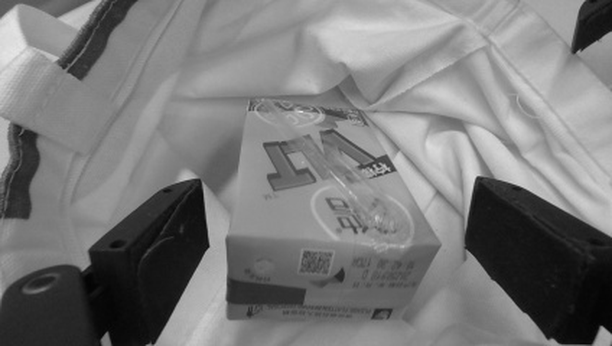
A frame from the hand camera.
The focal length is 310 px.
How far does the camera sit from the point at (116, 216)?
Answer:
146 millimeters
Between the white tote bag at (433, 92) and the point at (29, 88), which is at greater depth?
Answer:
The white tote bag at (433, 92)
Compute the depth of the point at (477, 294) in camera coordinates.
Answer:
135 millimeters
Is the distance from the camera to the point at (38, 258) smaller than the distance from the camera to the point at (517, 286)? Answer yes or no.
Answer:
No
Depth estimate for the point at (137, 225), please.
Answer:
71 millimeters
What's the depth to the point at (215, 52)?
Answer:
203 millimeters
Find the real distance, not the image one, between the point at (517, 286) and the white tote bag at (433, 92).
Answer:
138 millimeters
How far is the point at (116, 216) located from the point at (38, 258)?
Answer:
45 millimeters
